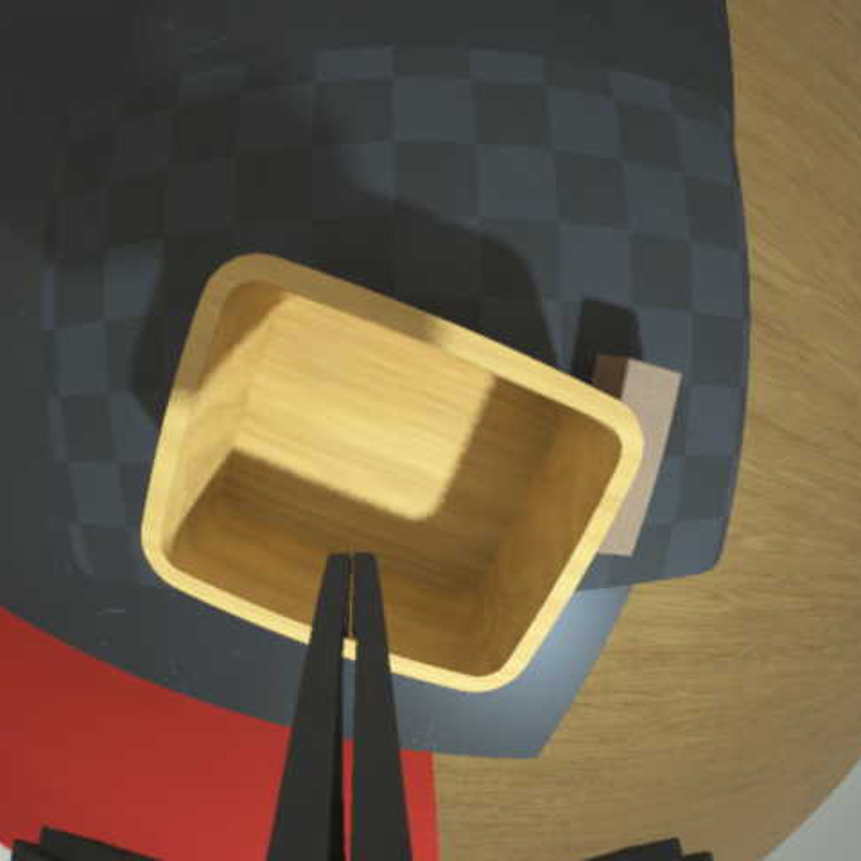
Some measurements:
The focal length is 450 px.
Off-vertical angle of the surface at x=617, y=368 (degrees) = 1
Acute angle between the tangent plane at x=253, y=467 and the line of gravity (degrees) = 90
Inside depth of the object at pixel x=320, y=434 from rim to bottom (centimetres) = 6.8
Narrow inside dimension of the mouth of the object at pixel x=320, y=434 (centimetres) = 11.3
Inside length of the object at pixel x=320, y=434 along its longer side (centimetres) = 14.6
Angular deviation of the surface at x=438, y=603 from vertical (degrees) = 0
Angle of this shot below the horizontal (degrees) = 78
